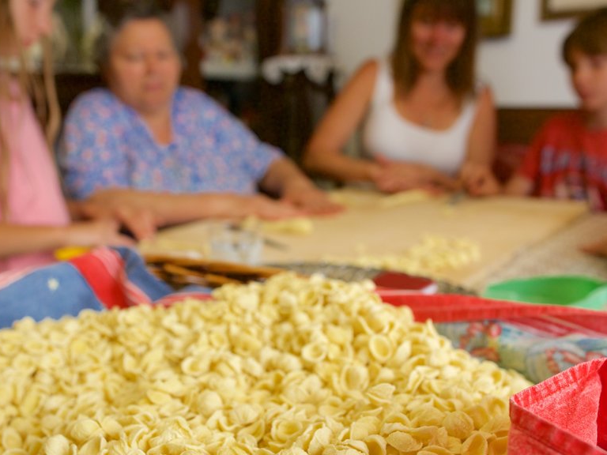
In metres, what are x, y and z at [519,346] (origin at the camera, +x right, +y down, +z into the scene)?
(0.19, 0.11, 0.53)

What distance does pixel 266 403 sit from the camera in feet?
1.56

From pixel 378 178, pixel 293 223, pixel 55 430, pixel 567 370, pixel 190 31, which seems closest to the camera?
pixel 567 370

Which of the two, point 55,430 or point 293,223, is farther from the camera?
point 293,223

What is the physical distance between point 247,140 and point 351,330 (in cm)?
163

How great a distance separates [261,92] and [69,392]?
3092 millimetres

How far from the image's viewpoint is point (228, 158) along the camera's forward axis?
2019mm

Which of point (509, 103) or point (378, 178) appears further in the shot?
point (509, 103)

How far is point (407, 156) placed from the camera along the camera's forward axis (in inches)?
90.4

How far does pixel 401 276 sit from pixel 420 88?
5.65 ft

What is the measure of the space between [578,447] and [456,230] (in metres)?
1.09

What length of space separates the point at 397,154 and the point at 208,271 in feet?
5.52

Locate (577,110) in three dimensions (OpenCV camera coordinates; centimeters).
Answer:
(96, -41, 207)

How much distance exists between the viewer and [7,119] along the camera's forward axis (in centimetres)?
125

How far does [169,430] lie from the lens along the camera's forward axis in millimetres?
394

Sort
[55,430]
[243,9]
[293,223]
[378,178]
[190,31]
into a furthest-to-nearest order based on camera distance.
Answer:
[243,9] → [190,31] → [378,178] → [293,223] → [55,430]

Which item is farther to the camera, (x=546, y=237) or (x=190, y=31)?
(x=190, y=31)

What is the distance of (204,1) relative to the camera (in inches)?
126

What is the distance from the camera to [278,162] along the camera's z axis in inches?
81.5

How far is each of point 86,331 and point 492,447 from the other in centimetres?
40

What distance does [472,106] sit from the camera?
2284 mm

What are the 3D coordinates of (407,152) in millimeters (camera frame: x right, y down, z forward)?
(404, -291, 2295)

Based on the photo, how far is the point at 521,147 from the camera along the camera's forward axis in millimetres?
2815
